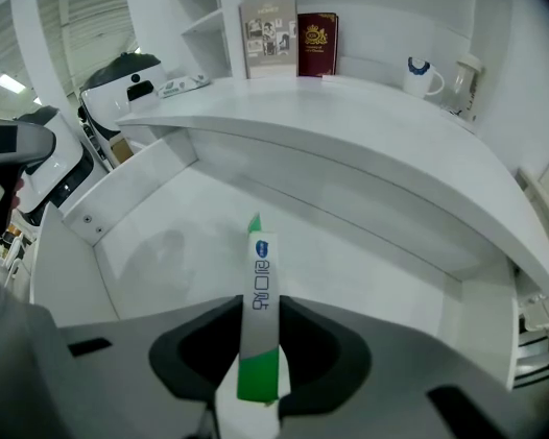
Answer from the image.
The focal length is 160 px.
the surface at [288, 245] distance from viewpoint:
192 millimeters
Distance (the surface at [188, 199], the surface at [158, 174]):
101 millimeters
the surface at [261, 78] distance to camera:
400 millimeters
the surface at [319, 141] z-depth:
95 millimeters
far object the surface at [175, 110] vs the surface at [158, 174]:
the surface at [158, 174]
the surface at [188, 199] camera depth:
248 millimeters
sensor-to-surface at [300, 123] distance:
103 millimeters
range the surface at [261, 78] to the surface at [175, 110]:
368 millimeters
